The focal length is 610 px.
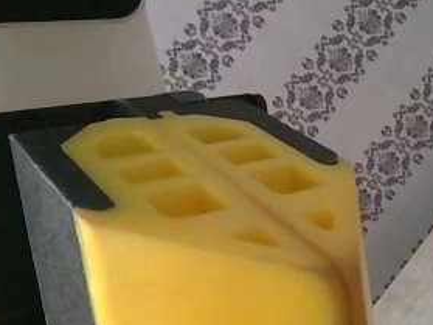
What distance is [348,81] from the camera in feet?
2.496

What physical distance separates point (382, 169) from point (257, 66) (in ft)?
0.680

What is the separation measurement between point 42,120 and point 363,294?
0.271 feet

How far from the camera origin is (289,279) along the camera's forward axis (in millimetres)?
78

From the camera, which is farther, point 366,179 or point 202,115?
point 366,179

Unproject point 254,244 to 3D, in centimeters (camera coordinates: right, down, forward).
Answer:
(0.5, 1.1, 8.2)

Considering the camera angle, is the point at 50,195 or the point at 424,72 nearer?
the point at 50,195

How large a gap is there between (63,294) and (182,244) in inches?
1.29

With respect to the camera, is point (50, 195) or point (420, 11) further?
point (420, 11)

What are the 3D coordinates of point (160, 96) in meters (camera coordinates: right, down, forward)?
(-0.012, -0.014, 0.140)

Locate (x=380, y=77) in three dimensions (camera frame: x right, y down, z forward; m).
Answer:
(0.208, -0.107, 0.764)

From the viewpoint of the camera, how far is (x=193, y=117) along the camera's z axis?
12.9cm

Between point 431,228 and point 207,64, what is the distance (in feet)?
1.167

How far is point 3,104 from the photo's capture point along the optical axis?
0.457 ft

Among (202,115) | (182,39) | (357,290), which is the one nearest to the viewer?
(357,290)

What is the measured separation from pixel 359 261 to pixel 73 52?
0.291 ft

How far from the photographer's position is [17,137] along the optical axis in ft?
0.374

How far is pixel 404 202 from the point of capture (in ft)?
2.541

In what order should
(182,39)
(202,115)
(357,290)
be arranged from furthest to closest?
(182,39)
(202,115)
(357,290)

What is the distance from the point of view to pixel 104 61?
14.7 centimetres

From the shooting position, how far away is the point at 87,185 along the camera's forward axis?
96 millimetres

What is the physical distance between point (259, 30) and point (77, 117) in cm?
63.3

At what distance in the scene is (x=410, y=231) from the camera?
77.6 cm
